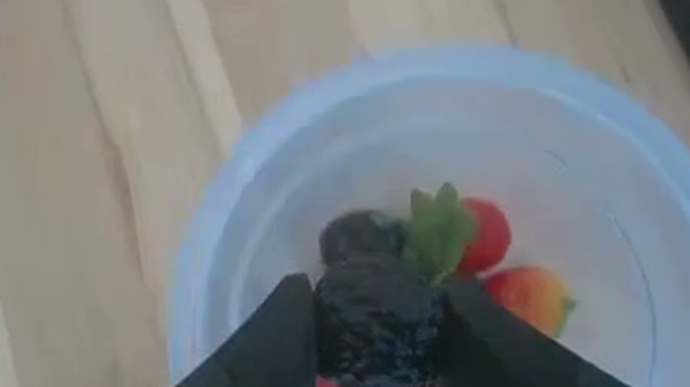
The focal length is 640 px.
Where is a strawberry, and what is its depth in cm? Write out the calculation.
Location: (526, 290)
Edge pixels: (500, 272), (568, 314)
Size in the image = sqrt((568 - 500)**2 + (314 - 272)**2) = 80 px
True size ~ 1.7 cm
Depth = focal length * true size / size in the image = 640 * 1.7 / 80 = 13.6 cm
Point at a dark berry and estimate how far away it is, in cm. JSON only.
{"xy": [380, 305], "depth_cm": 9.6}
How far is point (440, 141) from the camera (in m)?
0.136
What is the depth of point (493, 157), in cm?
14.0
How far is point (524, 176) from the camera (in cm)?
14.3
